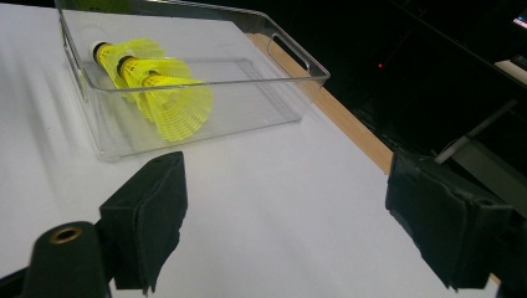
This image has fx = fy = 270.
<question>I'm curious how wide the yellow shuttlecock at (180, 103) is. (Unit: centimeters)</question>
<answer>5.1</answer>
